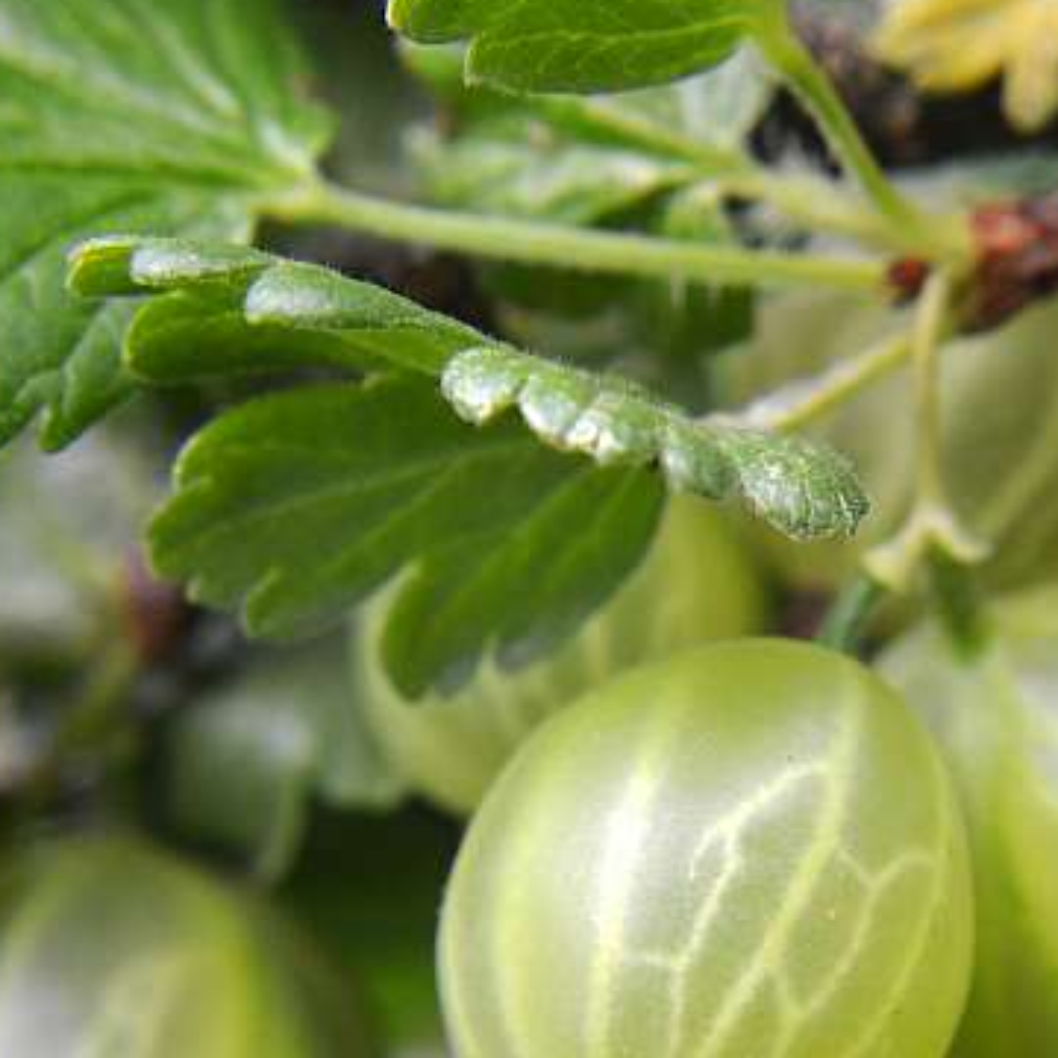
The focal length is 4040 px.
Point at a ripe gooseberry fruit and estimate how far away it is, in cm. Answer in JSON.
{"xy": [703, 950], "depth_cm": 12.8}
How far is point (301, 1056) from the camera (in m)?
0.162
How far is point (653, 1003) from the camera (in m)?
0.128
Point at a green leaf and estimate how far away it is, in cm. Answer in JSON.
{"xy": [456, 368], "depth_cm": 12.9}
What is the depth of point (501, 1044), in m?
0.130
